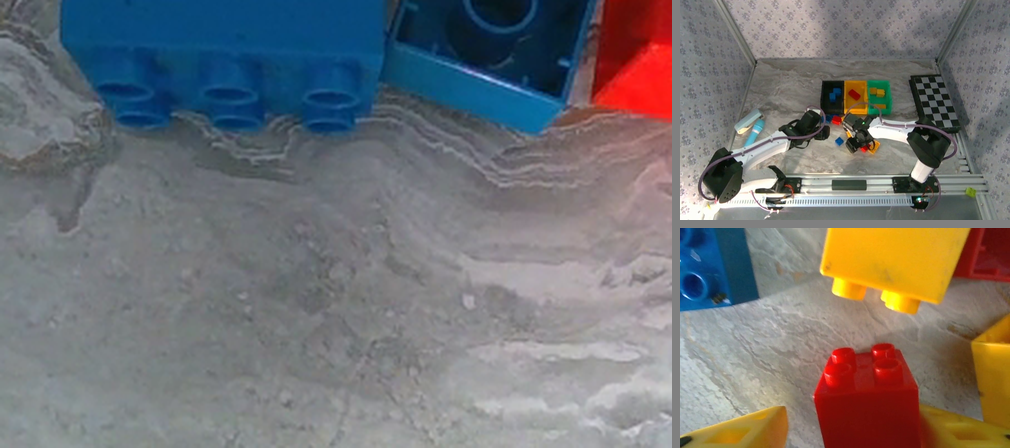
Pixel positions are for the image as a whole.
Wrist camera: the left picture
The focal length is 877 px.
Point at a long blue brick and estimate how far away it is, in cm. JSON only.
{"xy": [225, 21], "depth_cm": 13.1}
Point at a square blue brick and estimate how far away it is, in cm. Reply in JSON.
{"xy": [497, 3], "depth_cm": 15.4}
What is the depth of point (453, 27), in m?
0.15
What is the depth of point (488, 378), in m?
0.16
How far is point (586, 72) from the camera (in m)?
0.17
